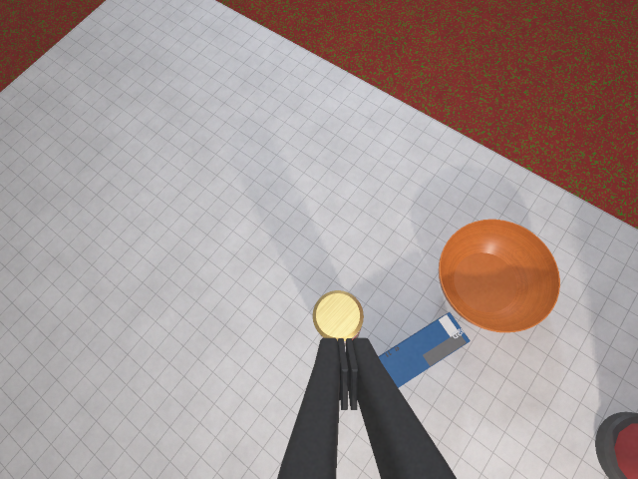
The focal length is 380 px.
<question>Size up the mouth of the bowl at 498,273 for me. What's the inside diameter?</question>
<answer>142 mm</answer>
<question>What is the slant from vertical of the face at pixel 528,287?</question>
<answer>45 deg</answer>
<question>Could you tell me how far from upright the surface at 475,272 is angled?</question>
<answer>90 deg</answer>
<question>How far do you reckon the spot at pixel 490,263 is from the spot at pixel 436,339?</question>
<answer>154 mm</answer>
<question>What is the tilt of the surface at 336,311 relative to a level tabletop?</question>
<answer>0 deg</answer>
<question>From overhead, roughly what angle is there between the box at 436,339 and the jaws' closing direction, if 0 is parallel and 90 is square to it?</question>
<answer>31 deg</answer>
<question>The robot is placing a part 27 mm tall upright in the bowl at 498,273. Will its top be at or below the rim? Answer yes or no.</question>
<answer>yes</answer>
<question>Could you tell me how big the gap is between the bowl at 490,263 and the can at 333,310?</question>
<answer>110 mm</answer>
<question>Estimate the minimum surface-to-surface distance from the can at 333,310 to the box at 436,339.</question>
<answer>30 mm</answer>
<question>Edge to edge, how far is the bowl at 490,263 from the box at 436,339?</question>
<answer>9 mm</answer>
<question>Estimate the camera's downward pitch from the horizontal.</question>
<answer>71 deg</answer>
